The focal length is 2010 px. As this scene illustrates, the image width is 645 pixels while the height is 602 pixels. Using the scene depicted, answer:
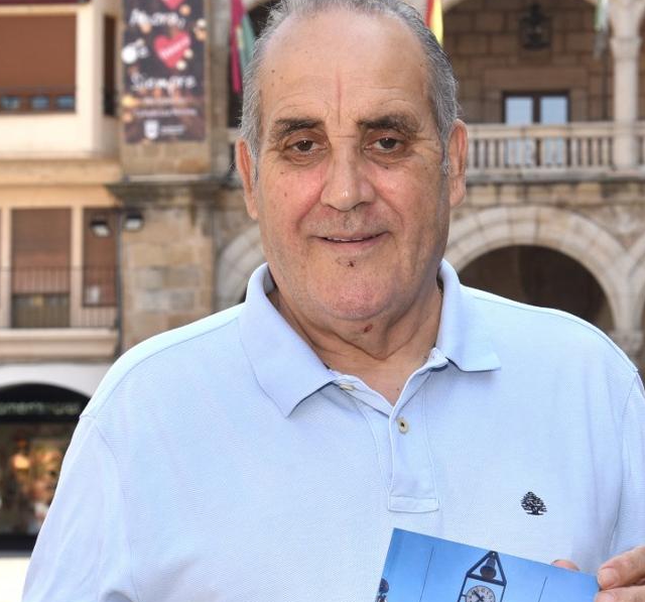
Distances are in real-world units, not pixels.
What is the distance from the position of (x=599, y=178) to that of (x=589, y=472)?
25724mm

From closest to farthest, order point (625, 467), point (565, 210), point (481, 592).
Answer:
point (481, 592), point (625, 467), point (565, 210)

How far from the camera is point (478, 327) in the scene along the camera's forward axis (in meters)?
2.74

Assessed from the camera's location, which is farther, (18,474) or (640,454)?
(18,474)

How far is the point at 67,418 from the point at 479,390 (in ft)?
97.2

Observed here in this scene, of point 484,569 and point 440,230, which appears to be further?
point 440,230

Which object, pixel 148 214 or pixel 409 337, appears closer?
pixel 409 337

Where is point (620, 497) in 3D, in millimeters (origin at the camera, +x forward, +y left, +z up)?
(2723, -404, -267)

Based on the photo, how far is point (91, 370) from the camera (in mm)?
30702

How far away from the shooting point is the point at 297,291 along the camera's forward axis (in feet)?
8.80

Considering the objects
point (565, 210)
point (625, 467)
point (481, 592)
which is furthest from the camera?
point (565, 210)

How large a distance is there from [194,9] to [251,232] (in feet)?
10.8

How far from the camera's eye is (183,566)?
8.24ft

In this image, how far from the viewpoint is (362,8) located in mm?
2644

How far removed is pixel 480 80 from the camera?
3169 centimetres

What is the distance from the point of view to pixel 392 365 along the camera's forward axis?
2.72m

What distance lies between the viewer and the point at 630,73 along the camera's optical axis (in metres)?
28.8

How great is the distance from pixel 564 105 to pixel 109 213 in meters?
7.36

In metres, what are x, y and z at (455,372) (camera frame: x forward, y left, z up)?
(2.67, -0.18, -0.10)

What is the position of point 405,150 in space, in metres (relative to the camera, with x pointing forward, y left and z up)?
(2.67, -0.11, 0.20)

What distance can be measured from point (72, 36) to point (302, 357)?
95.3 feet

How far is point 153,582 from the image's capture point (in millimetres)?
2526

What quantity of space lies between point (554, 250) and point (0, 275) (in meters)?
8.71
